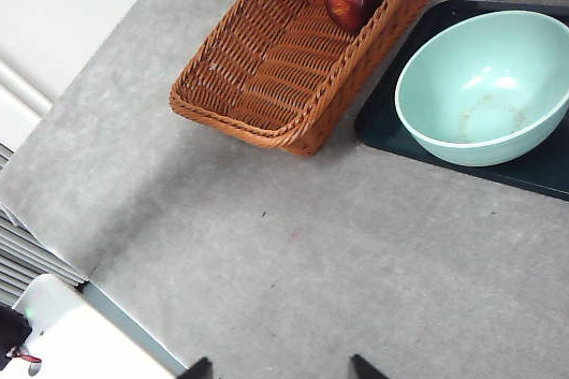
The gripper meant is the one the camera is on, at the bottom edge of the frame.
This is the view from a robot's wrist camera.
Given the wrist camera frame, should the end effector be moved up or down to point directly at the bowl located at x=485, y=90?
Up.

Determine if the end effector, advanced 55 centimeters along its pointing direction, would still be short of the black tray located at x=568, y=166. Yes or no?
No.

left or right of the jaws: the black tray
Right.

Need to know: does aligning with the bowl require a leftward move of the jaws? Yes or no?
No.

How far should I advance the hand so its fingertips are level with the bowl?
Roughly 30.3 centimeters.

